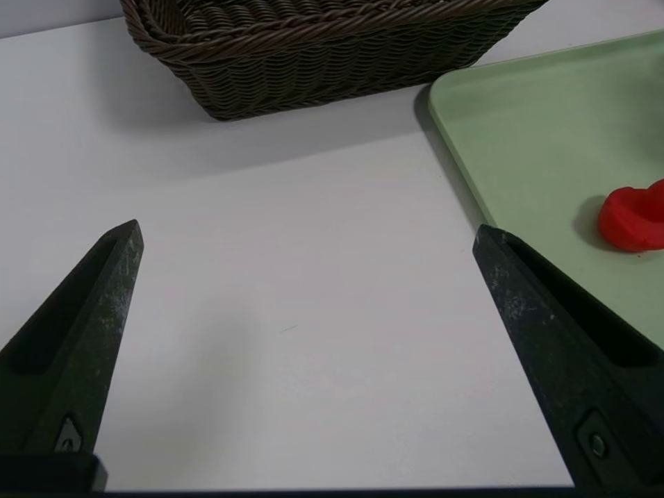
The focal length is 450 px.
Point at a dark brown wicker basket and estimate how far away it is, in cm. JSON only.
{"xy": [317, 53], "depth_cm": 29.3}
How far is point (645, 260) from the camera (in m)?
0.286
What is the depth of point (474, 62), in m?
0.358
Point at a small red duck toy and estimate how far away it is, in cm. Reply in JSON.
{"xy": [646, 212], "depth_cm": 27.5}
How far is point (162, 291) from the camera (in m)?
0.292
